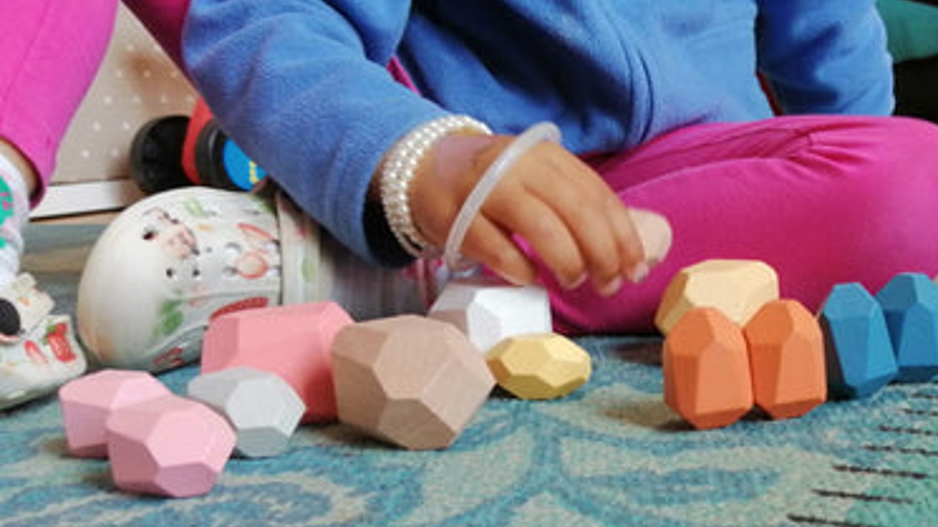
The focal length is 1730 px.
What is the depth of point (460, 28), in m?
0.860
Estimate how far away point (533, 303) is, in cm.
74.1
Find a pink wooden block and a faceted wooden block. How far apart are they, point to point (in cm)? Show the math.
Pink wooden block: pixel (283, 349), depth ≈ 67.7 cm
Faceted wooden block: pixel (409, 379), depth ≈ 62.2 cm
Offset across the image ≈ 5.6 cm
Depth offset = 67.7 − 62.2 = 5.5 cm
Straight-line distance = √(offset across the image² + depth offset²) = √(5.6² + 5.5²) = 7.8 cm
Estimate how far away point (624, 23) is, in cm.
83.4
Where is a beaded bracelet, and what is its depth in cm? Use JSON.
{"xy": [407, 172], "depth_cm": 69.6}
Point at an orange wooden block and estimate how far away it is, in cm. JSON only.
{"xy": [707, 369], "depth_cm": 63.0}
